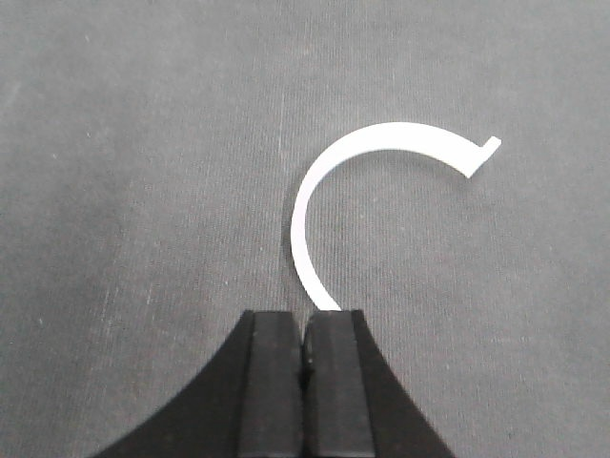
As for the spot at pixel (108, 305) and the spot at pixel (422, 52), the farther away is the spot at pixel (422, 52).
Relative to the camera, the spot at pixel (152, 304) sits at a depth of 29.5 centimeters.
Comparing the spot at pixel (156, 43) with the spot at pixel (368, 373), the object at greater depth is the spot at pixel (156, 43).
